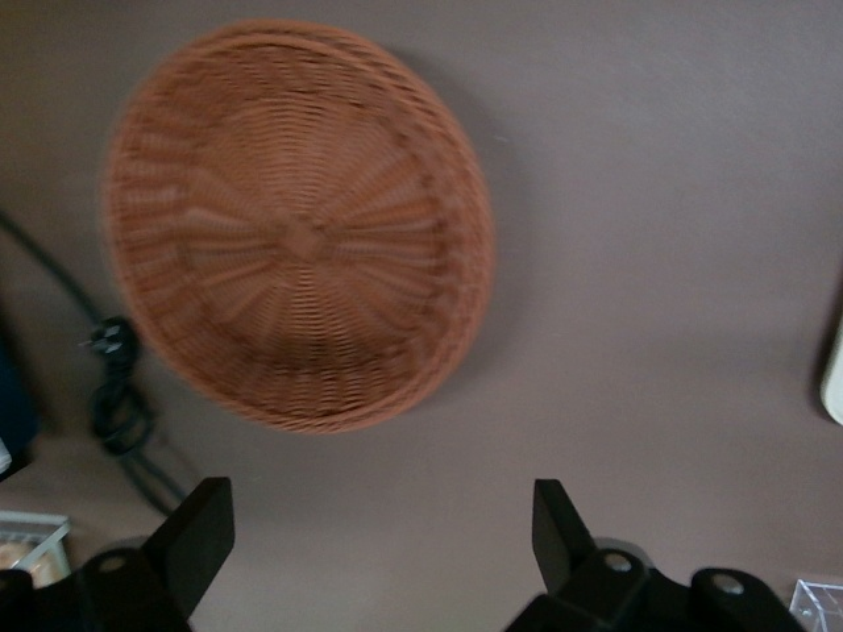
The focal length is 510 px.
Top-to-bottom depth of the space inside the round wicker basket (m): 0.045 meters
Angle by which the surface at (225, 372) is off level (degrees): 57°
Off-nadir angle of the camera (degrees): 20°
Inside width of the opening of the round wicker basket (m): 0.275 meters
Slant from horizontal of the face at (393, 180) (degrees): 3°
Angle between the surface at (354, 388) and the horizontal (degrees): 58°
